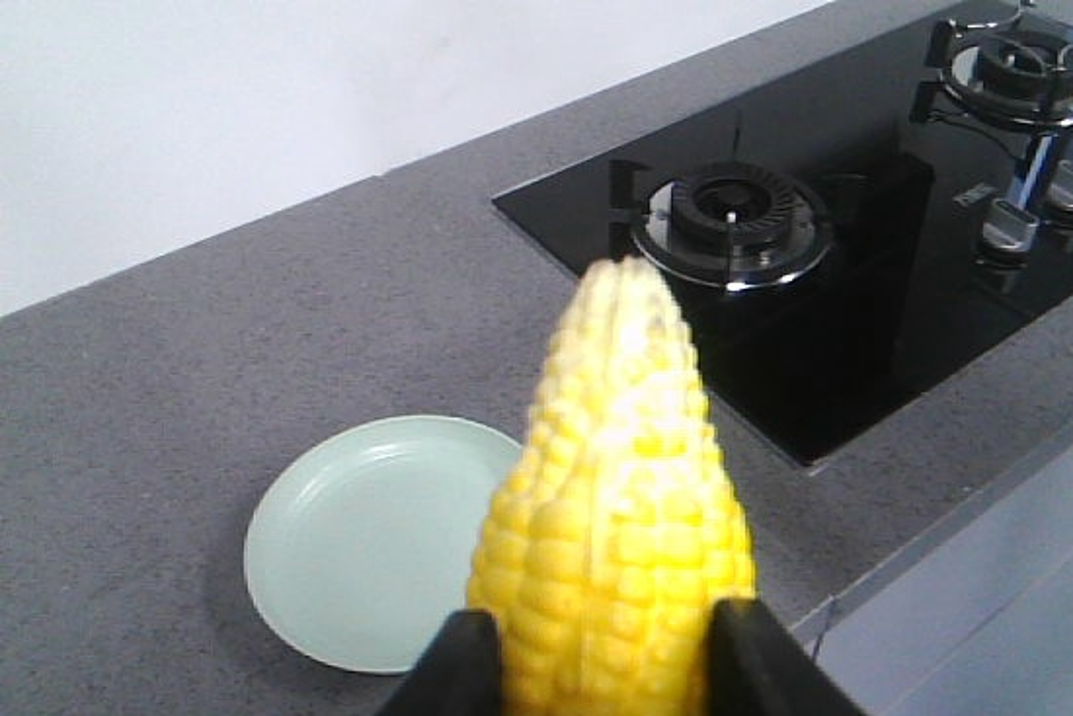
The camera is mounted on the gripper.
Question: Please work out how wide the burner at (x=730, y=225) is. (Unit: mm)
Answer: 172 millimeters

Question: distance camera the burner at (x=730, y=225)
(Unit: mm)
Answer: 806 millimeters

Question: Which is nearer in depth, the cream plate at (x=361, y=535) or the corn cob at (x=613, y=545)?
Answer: the corn cob

